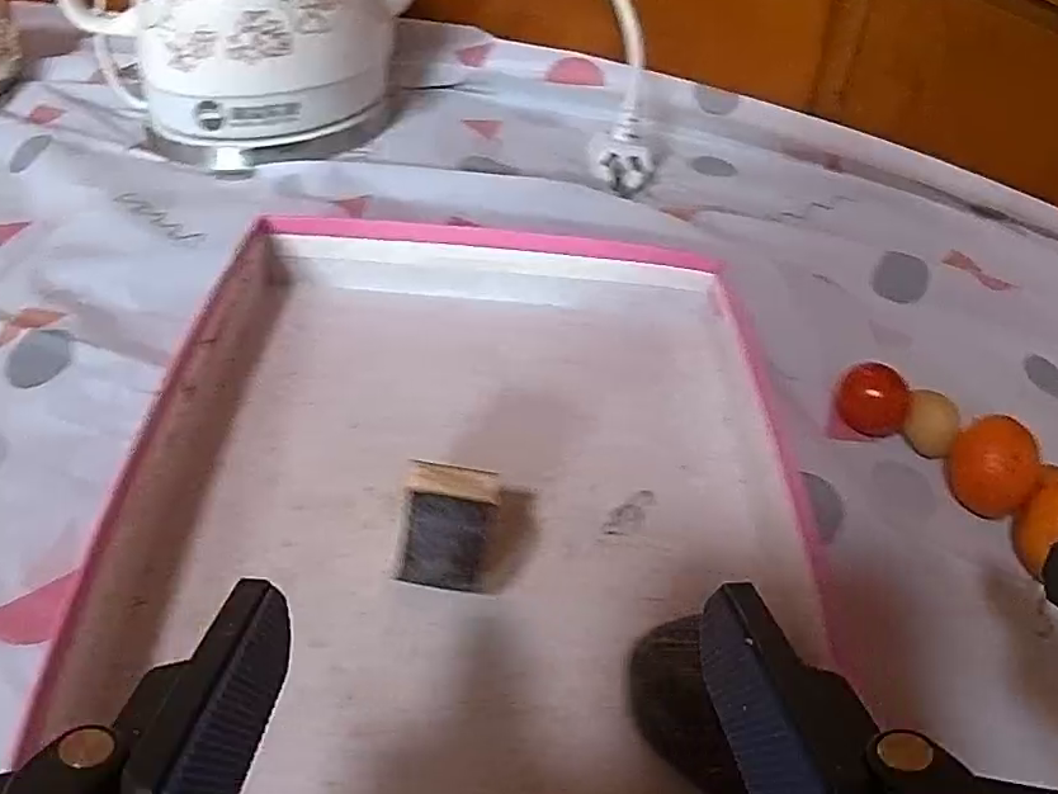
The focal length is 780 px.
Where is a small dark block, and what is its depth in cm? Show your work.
Position in the image: (453, 529)
Endpoints: (404, 521), (494, 535)
Apparent size = √((494 − 404)² + (535 − 521)²) = 91 px
Physical size ≈ 2.3 cm
Distance = focal length × physical size ÷ apparent size = 780 × 2.3 ÷ 91 = 19.7 cm
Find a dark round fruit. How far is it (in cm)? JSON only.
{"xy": [676, 719], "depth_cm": 16.3}
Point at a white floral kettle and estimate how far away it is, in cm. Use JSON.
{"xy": [259, 8], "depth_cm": 34.0}
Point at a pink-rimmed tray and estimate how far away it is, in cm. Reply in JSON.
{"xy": [485, 240], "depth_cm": 30.4}
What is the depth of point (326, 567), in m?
0.213
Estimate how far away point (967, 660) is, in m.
0.207
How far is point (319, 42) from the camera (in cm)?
36.4
